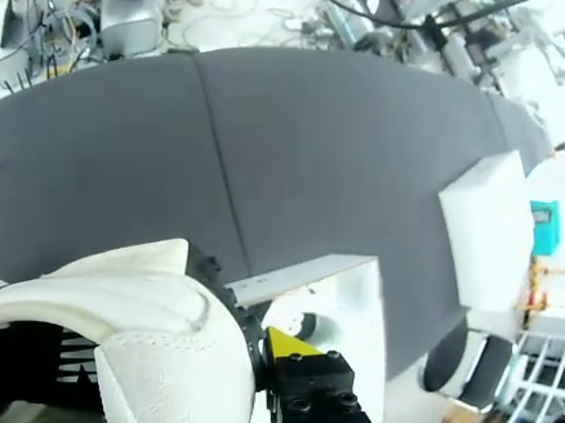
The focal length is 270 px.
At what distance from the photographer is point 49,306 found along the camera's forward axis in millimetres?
58

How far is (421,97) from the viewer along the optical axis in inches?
23.35

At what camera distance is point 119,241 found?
300 mm

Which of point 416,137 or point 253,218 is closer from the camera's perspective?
point 253,218

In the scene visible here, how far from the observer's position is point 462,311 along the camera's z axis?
591 millimetres

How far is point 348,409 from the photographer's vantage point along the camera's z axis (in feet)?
0.21

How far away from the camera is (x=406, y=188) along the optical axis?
51.7 centimetres

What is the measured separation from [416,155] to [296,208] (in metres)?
0.33

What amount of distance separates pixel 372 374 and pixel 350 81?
0.51 metres

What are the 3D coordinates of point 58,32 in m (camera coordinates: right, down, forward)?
(-0.910, -0.803, 0.672)

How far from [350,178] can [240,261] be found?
0.23 metres

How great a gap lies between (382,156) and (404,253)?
19.1cm

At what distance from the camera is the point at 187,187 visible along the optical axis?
1.132ft

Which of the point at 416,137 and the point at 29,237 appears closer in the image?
the point at 29,237

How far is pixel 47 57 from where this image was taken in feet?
2.23

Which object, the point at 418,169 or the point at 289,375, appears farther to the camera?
the point at 418,169

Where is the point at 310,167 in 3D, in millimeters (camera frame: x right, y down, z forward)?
(44, -70, 425)

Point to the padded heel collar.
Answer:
(173,384)
